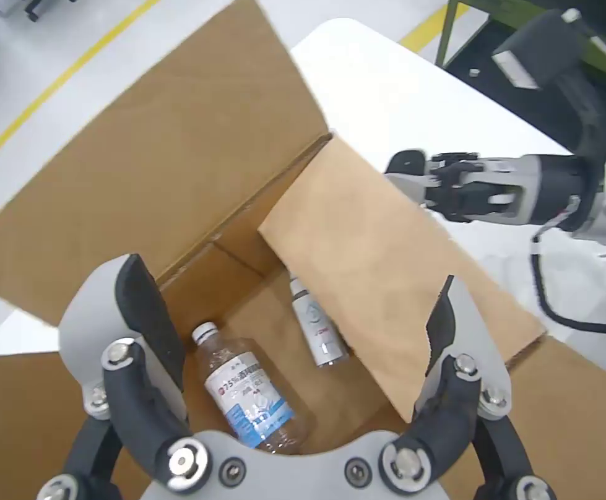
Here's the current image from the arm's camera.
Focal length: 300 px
quick q: the surface at (217, 3) under 40 inches from the cam? True or false?
false

Say how far the smaller bottle @ (314, 331) is from the surface at (402, 199).
7 inches

Which lies at a shorter distance from the camera: the smaller bottle @ (314, 331) or the surface at (402, 199)?
the surface at (402, 199)

What's the camera's distance to the surface at (322, 103)?
19 inches

Where along the depth axis is the surface at (230, 166), counting from the camera?
11 inches

